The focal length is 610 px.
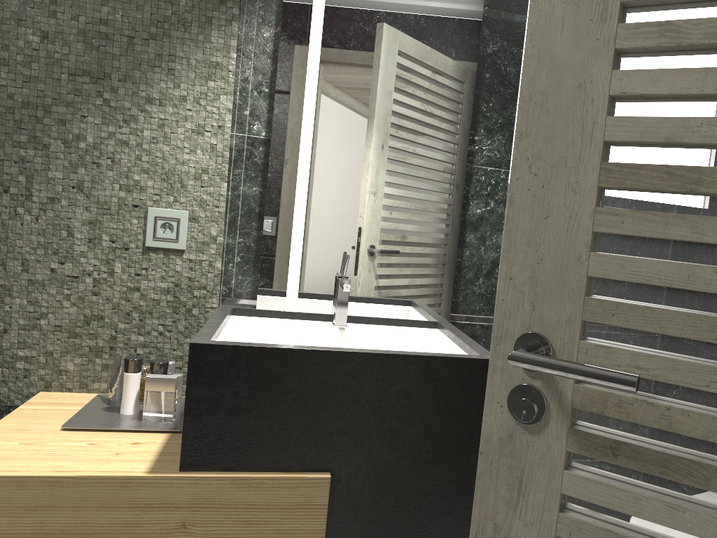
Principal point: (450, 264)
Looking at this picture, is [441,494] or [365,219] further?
[365,219]

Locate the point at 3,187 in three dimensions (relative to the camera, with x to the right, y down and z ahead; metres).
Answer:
(-1.38, -0.24, 1.90)

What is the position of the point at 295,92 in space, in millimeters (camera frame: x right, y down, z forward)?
(-514, -572, 2040)

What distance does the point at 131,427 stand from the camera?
5.66ft

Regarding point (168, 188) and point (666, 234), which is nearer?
point (666, 234)

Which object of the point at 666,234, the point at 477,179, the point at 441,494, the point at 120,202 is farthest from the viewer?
the point at 477,179

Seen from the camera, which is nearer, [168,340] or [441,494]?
[441,494]

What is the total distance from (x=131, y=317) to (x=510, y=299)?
5.13 feet

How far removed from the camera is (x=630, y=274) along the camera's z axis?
866 mm

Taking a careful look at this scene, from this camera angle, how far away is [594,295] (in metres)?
0.91

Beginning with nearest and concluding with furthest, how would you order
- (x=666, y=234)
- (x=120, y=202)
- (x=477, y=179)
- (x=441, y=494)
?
1. (x=666, y=234)
2. (x=441, y=494)
3. (x=120, y=202)
4. (x=477, y=179)

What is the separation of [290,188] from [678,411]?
61.4 inches

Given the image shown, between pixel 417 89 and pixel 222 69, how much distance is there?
0.65 metres

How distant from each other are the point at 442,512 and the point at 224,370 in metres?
0.70

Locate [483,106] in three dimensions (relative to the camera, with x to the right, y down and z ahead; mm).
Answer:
(122, -578, 2244)

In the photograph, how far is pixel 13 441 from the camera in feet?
5.16

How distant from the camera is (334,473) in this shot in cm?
160

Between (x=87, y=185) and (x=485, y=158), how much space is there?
1.33 m

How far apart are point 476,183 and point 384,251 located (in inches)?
16.9

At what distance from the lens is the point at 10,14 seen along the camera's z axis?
1.86 metres

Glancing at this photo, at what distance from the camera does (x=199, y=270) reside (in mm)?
2055

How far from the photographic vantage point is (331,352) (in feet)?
5.15

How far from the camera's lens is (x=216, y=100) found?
6.64ft
